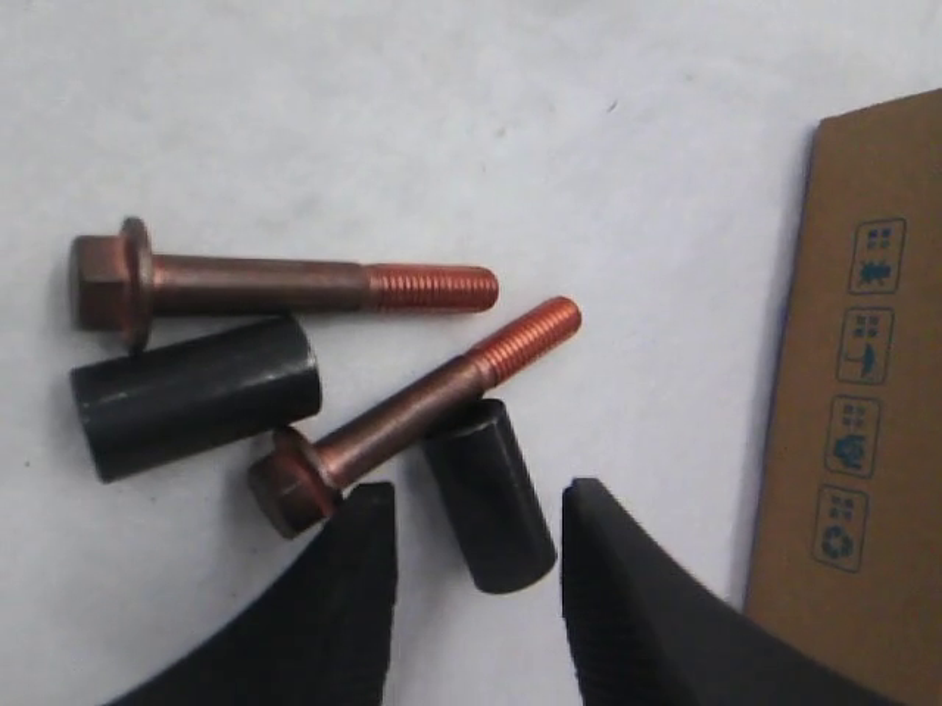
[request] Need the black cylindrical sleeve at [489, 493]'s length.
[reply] End to end, the black cylindrical sleeve at [489, 493] spans about 1.4 in.
